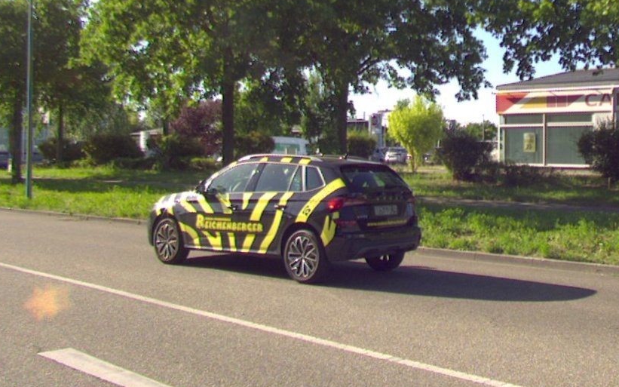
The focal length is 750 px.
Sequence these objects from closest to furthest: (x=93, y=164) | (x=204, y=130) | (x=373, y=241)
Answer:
(x=373, y=241)
(x=93, y=164)
(x=204, y=130)

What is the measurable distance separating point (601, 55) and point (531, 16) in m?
2.57

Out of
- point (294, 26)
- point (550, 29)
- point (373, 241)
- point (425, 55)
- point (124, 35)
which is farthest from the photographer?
point (425, 55)

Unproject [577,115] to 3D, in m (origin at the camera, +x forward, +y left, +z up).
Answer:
(33.10, -12.28, 3.43)

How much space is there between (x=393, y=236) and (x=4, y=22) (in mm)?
23610

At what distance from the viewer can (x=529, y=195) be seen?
2107 cm

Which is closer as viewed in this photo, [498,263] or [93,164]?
[498,263]

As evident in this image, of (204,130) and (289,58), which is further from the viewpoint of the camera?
(204,130)

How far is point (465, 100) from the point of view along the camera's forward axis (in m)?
28.6

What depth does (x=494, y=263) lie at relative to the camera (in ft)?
37.1

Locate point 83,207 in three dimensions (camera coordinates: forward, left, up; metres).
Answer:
(21.24, 5.94, -0.30)

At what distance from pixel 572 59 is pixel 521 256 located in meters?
12.4

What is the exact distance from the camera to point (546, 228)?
12823mm

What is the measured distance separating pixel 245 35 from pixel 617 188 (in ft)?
38.2

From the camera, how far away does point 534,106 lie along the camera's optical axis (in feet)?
114

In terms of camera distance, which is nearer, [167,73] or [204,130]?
[167,73]

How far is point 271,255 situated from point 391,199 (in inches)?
74.5

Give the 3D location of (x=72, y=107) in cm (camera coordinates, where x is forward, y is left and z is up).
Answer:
(4647, 1375, 503)

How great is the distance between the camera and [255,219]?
32.2ft

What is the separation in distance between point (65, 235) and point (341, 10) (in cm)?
776

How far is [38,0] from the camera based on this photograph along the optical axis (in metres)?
28.3

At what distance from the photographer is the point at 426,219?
8.36 metres

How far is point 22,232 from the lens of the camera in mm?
16486
